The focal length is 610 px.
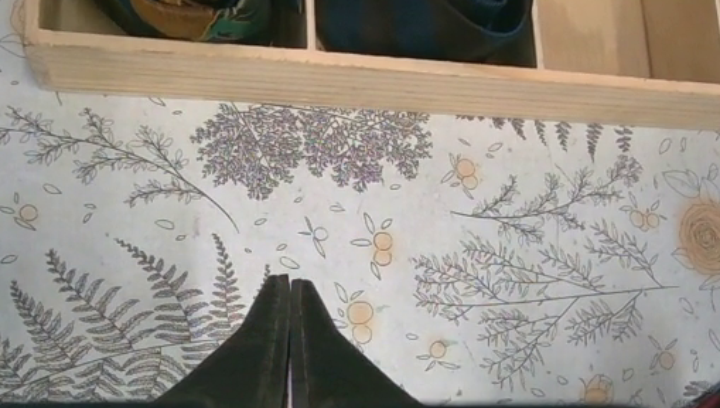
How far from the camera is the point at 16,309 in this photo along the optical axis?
0.793ft

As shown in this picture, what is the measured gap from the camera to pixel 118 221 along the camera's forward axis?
26.2cm

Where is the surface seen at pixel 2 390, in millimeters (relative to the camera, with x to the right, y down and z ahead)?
(-147, 76, 234)

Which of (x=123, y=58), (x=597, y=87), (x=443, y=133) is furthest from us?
(x=443, y=133)

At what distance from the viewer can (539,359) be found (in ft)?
1.030

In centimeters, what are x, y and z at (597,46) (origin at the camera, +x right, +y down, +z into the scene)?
(13.4, -9.0, 36.1)

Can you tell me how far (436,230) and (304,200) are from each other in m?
0.069

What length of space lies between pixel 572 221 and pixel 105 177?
239 millimetres

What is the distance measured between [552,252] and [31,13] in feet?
0.879

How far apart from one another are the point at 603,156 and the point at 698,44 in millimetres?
74

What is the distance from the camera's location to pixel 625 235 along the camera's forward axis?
34.5 cm

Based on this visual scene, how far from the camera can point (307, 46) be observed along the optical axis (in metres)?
0.253

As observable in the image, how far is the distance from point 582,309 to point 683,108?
0.386 feet

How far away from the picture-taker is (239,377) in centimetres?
8.5

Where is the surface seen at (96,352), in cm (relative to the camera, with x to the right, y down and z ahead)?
(-11.2, 6.3, 24.9)

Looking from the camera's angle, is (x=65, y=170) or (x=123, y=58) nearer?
(x=123, y=58)

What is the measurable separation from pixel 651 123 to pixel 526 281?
120 millimetres

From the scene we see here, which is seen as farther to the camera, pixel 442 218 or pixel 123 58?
pixel 442 218

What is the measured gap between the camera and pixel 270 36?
262 mm

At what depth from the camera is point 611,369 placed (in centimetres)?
32.6

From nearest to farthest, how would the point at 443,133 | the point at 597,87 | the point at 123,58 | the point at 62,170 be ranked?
the point at 123,58 → the point at 62,170 → the point at 597,87 → the point at 443,133

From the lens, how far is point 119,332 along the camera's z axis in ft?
0.831

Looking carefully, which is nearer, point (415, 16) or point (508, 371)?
point (415, 16)
